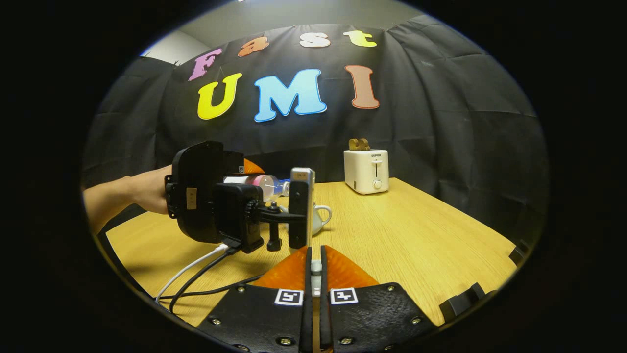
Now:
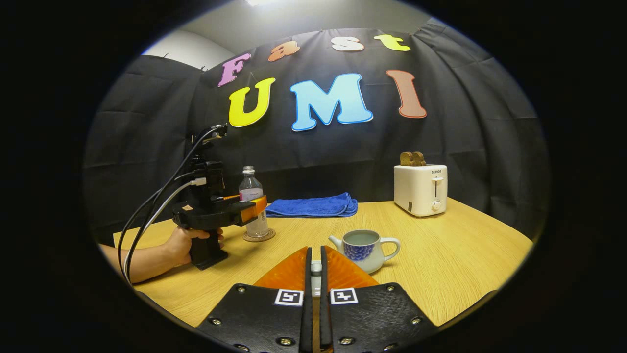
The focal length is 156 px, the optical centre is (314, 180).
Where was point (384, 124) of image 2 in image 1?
[337, 114]
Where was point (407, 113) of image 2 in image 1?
[359, 104]
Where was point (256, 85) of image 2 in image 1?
[224, 80]
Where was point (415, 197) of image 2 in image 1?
[358, 177]
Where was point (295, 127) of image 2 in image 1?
[257, 118]
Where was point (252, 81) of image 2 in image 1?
[220, 75]
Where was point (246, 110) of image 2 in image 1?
[213, 103]
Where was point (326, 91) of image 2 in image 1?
[287, 85]
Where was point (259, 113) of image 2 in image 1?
[225, 106]
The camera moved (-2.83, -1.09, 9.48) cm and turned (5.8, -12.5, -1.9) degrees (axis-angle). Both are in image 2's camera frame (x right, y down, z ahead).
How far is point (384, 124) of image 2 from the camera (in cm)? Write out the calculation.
Match in image 1: (337, 114)
Lens distortion: too large to triangulate
Depth ≈ 55.9 cm
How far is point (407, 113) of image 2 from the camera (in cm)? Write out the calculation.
Match in image 1: (359, 104)
Lens distortion: too large to triangulate
Depth ≈ 53.1 cm
